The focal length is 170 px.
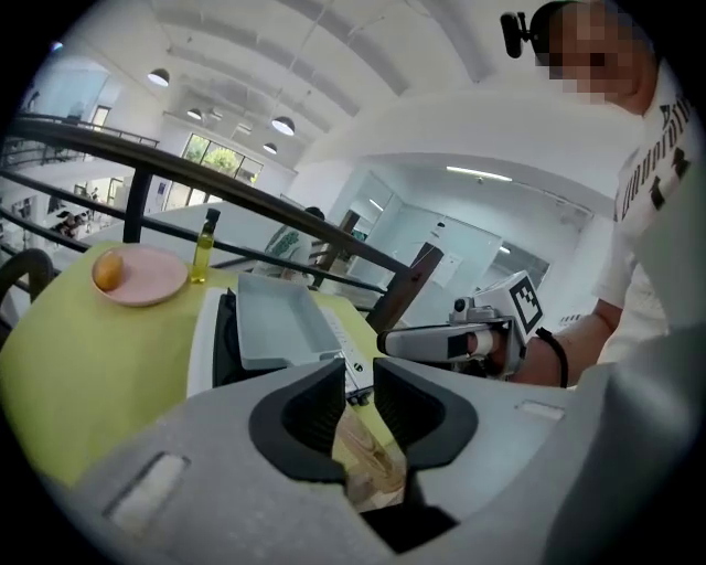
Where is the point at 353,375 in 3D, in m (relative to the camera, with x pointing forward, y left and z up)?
(0.307, 0.008, -0.200)

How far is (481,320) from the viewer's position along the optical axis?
14.9 cm

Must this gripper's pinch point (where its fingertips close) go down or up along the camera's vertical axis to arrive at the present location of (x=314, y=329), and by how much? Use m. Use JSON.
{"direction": "down", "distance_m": 0.050}

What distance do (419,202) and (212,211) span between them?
4251mm

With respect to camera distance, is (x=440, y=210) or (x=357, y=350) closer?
(x=357, y=350)

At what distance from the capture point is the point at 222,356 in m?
0.183

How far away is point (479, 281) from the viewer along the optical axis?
2.639m

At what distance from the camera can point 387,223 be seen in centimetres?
424.8

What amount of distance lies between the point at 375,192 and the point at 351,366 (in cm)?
413.9

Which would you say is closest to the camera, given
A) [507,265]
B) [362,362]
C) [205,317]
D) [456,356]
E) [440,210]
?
[456,356]

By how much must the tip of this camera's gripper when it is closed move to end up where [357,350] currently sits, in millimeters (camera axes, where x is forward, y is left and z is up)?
(281, 7, -128)

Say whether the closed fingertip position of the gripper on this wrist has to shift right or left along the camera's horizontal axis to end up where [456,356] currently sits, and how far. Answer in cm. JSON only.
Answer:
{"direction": "right", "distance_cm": 7.7}

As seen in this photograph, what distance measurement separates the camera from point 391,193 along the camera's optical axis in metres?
3.928

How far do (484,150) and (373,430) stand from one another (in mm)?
1921

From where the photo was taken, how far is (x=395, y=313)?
1.454 meters

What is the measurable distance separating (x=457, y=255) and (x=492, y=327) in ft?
11.351

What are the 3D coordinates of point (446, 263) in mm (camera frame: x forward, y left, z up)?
(3146, -1804, 288)

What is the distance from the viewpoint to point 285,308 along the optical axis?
0.335 meters

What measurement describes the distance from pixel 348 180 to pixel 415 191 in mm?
1800

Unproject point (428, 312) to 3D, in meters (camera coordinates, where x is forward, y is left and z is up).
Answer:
(3.221, -1.457, -0.732)

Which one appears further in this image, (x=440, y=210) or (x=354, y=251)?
(x=440, y=210)

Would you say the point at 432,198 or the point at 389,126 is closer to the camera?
the point at 389,126

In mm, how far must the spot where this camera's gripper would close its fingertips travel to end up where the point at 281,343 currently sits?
216

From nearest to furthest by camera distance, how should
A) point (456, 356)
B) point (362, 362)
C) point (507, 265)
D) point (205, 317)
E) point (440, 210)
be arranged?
point (456, 356), point (205, 317), point (362, 362), point (507, 265), point (440, 210)

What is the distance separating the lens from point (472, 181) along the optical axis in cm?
245.9

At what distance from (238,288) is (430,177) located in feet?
13.560

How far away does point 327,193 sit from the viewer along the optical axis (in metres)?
3.417
